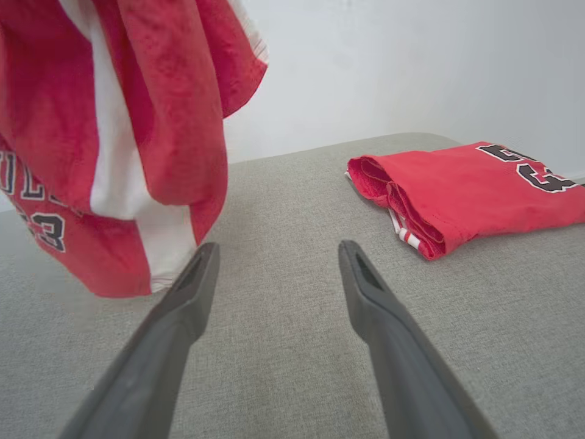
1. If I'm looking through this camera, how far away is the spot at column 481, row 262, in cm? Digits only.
23.5
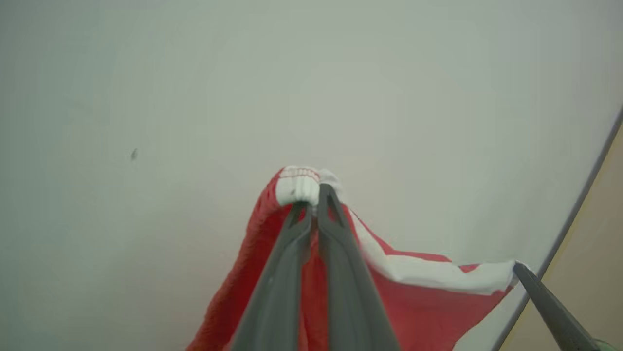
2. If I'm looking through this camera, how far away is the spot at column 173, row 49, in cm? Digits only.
20.6
